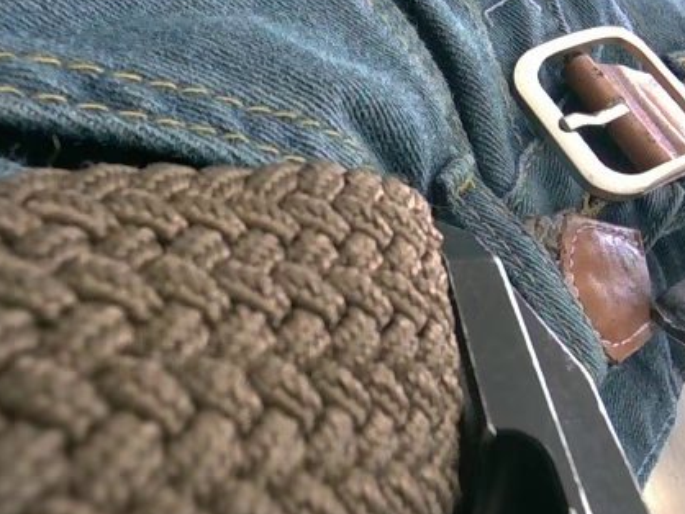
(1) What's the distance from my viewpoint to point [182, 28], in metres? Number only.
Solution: 0.089
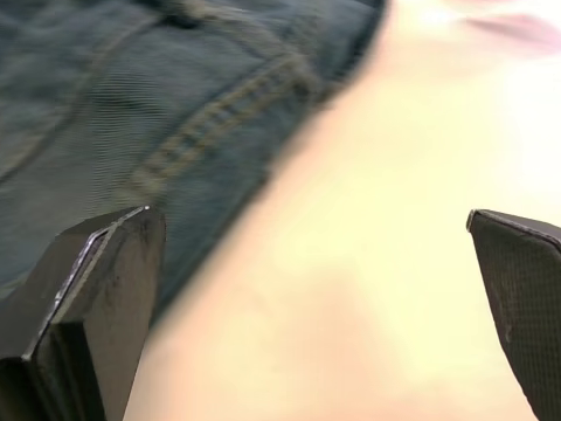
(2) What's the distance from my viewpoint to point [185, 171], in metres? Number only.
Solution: 0.160
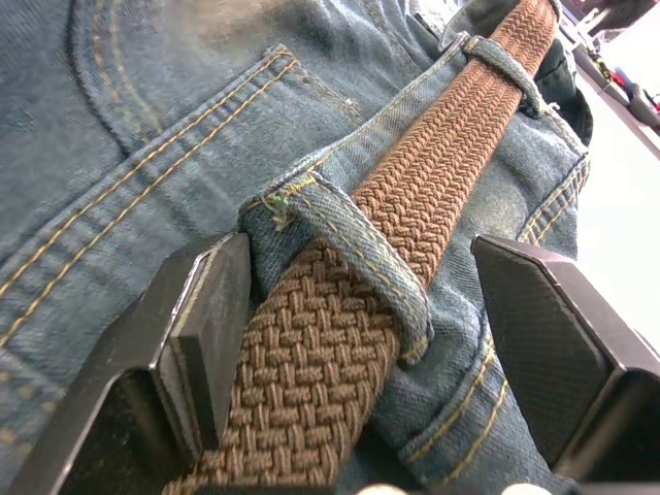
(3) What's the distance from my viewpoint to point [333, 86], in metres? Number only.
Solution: 0.165
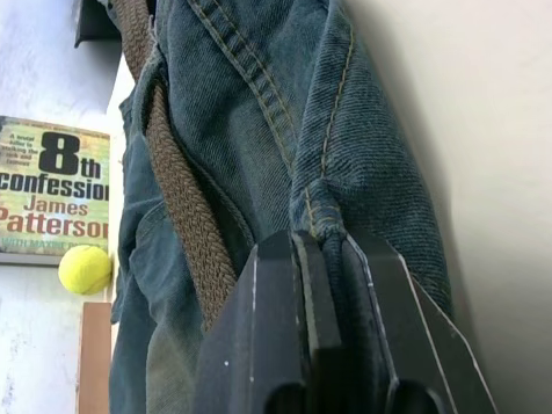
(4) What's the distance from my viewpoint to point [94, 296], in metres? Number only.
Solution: 0.626
